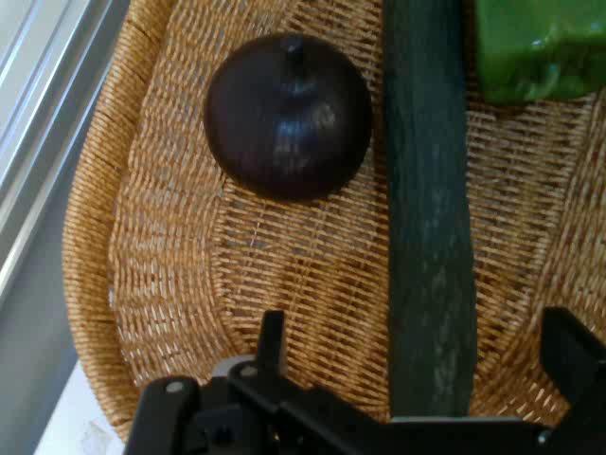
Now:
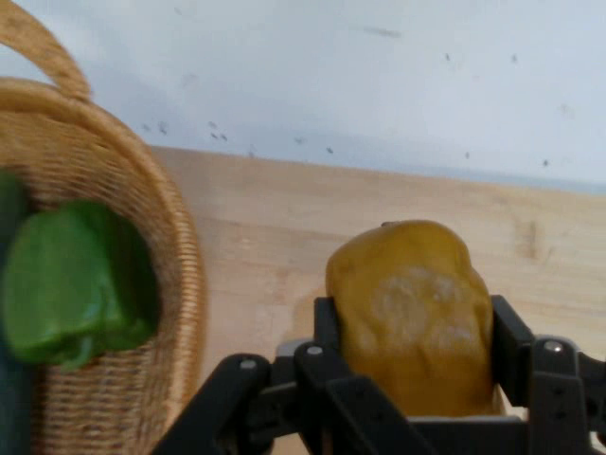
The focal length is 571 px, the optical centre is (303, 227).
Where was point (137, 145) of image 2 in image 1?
out of view
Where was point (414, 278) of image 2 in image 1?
out of view
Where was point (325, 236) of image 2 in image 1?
out of view
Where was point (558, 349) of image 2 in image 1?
out of view
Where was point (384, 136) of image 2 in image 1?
out of view
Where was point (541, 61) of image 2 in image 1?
out of view
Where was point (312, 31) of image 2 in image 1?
out of view
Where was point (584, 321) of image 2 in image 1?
out of view
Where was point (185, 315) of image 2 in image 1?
out of view
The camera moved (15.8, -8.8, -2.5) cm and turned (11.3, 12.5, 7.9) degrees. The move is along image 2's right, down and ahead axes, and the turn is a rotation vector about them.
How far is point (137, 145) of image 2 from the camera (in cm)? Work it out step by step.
Same point in image 1: out of view, so can't triangulate
Depth: about 29.3 cm
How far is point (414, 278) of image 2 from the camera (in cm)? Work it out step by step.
Same point in image 1: out of view, so can't triangulate
Depth: about 16.5 cm
